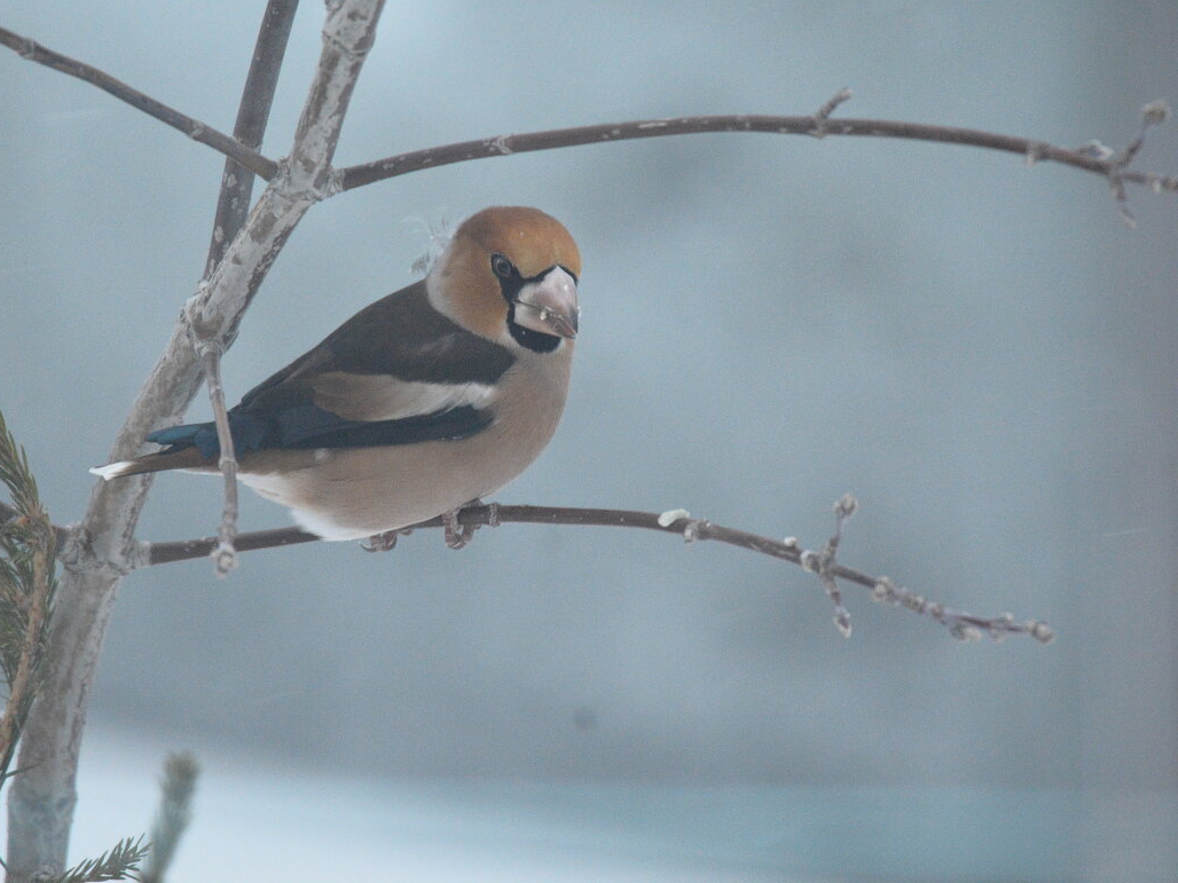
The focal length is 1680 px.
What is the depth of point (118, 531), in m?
0.47
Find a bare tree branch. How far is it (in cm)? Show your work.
Location: (662, 526)
Edges: (148, 546), (1047, 629)
Size in the image = √((1047 - 148)² + (629 - 546)²) = 903 px
Real size ≈ 24.4 cm
Distance = focal length × real size / size in the image = 1680 × 24.4 / 903 = 45.4 cm
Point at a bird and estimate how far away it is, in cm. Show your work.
Location: (409, 392)
Edges: (108, 478), (578, 281)
Size in the image = √((578 - 108)² + (478 - 281)²) = 510 px
Real size ≈ 16.5 cm
Distance = focal length × real size / size in the image = 1680 × 16.5 / 510 = 54.4 cm
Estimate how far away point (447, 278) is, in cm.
57.4
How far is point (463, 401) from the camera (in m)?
0.55
